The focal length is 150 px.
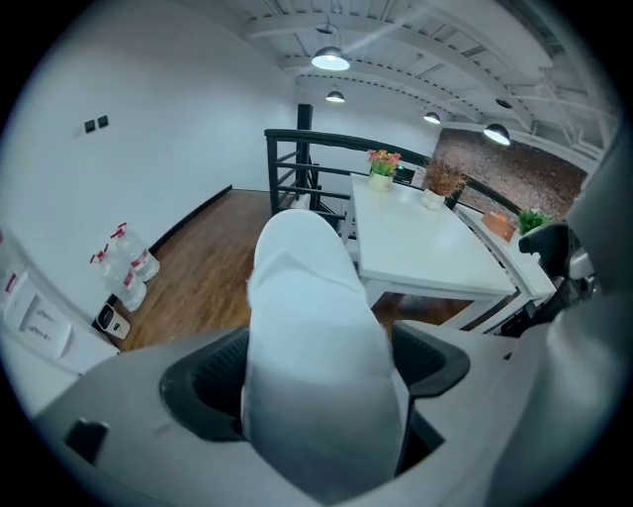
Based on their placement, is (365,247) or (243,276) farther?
(243,276)

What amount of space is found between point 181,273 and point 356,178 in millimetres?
1635

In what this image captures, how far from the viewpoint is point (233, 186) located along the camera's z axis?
2.463 m

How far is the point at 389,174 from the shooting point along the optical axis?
2.106 feet

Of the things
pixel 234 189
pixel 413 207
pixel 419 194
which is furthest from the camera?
pixel 234 189

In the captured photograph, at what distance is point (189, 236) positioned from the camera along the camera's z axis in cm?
142.9

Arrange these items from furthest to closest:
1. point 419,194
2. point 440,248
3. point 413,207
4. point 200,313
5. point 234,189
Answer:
point 234,189
point 200,313
point 419,194
point 413,207
point 440,248

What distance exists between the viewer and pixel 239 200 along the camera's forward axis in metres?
2.113

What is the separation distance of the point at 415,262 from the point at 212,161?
8.806 ft

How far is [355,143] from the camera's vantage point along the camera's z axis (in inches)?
29.77

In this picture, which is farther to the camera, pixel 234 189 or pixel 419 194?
pixel 234 189

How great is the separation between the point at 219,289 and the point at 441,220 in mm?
1514

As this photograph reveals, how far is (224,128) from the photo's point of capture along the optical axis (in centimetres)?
166.7

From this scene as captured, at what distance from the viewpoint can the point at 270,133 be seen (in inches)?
31.68

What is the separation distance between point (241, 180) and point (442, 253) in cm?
316.2

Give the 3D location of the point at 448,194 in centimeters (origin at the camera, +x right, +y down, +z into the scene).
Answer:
(61.0, -27.9, 54.5)

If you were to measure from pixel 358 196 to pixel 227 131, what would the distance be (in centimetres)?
263.8

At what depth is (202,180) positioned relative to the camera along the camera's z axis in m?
1.667

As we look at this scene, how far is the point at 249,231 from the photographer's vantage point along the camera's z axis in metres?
1.600

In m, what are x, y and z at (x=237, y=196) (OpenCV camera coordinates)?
(-1.347, -0.951, 2.210)

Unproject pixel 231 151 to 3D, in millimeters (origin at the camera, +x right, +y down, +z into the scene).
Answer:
(-1486, -1757, 2037)

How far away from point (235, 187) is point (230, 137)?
917mm

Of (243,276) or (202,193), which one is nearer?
(243,276)
